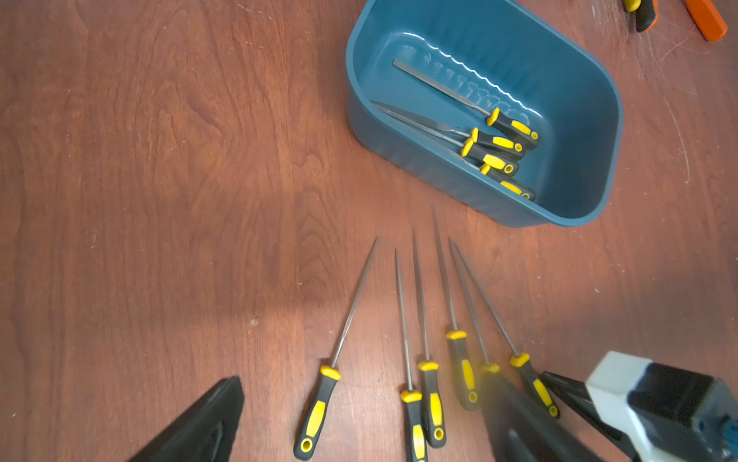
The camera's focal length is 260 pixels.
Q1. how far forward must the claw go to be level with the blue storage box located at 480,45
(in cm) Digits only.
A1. 26.0

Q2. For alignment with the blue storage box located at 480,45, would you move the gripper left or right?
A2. right

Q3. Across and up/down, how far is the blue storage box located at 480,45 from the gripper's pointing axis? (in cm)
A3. right 12.1 and up 13.1

